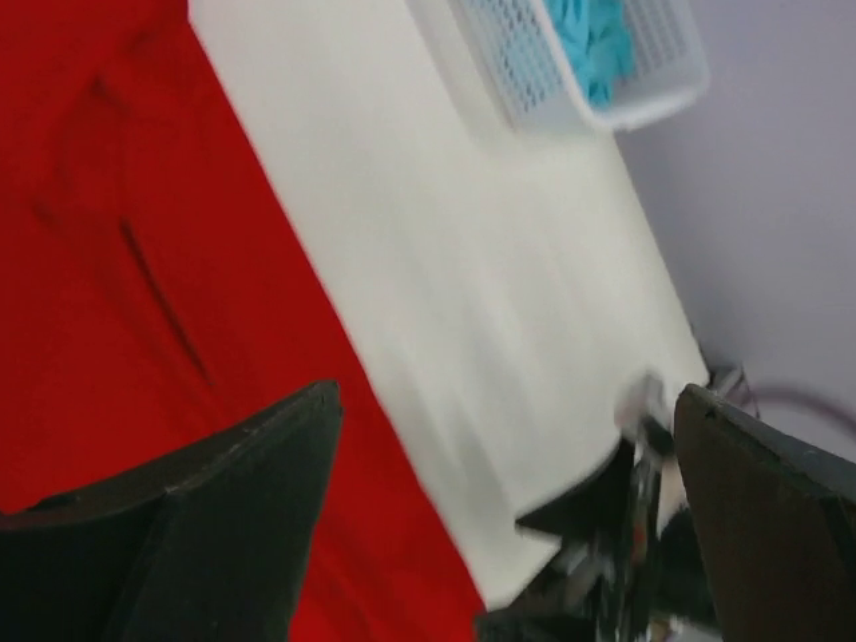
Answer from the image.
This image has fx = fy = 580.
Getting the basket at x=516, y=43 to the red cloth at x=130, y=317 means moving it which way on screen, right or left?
Left

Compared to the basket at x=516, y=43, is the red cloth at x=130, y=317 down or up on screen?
Down

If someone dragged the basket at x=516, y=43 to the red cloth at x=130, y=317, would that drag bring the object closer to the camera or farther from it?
Closer

